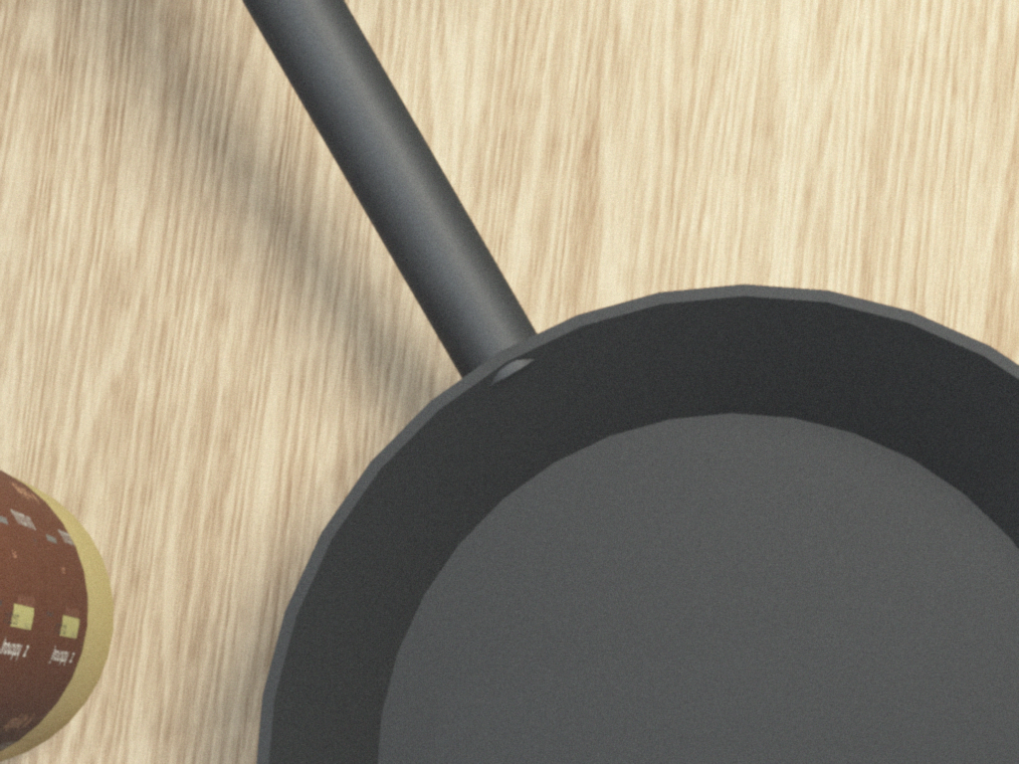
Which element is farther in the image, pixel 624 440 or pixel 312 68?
pixel 624 440

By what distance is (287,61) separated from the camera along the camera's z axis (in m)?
0.604

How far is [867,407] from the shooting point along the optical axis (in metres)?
0.635

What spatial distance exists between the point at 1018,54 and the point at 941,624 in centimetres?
15.4

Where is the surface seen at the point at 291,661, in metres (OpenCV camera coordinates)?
(-0.053, 0.068, 0.598)

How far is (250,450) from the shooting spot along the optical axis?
2.125 feet

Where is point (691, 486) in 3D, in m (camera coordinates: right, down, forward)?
(0.047, 0.027, 0.642)

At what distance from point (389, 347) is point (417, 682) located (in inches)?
3.47

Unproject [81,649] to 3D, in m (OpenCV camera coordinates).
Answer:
(-0.104, 0.065, 0.598)

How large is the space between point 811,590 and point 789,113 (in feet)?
0.418

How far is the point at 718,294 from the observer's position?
0.608m

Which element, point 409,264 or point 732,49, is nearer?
point 409,264

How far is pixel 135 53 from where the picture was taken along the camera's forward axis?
2.172 ft

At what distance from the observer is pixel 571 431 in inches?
25.05

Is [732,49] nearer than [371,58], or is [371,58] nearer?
[371,58]

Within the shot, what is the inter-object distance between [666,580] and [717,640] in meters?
0.020

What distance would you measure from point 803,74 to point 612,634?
6.23 inches

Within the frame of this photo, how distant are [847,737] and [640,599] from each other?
0.064m

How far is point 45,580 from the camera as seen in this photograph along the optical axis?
548 mm

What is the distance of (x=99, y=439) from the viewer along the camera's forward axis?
0.648 meters

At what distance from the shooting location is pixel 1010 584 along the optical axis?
639mm
